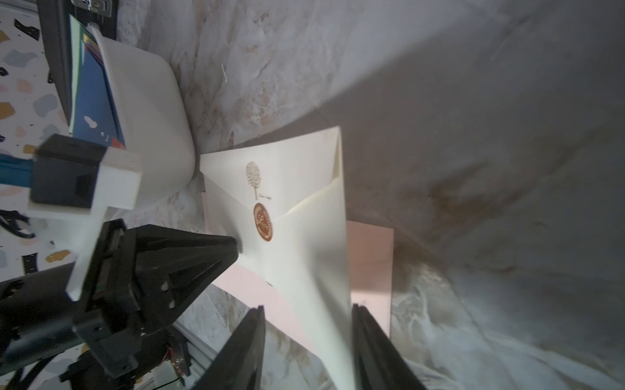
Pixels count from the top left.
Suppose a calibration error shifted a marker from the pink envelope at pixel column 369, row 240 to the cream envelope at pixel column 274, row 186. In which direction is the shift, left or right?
Left.

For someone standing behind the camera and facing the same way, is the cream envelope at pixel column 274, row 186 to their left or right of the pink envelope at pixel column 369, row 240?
Left.

